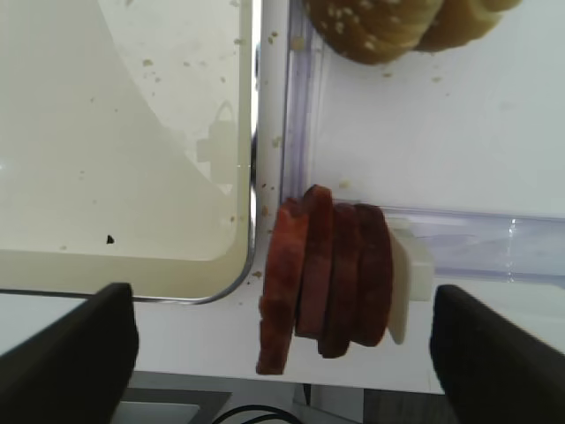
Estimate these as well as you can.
How far away does the tray at (133, 132) sit from the point where this was shot?
Answer: The tray at (133, 132) sits about 203 millimeters away.
Which is closest to the camera between the spot at pixel (111, 90) and the spot at pixel (327, 361)?
Answer: The spot at pixel (111, 90) is the nearer one.
hey which is further back, the spot at pixel (116, 302) or the spot at pixel (170, 235)
Answer: the spot at pixel (170, 235)
From the tray at (133, 132), how far is the spot at pixel (170, 235)?
Answer: It's about 53 millimeters.
Range to the spot at pixel (185, 86)?
Answer: The camera is 196 millimeters from the spot at pixel (185, 86).
From where this photo was taken, how far away is the spot at pixel (442, 262)?
Answer: Depth: 218 millimeters.
How far is the spot at pixel (440, 202) from me, looking through this camera?
Answer: That's 209 millimeters.
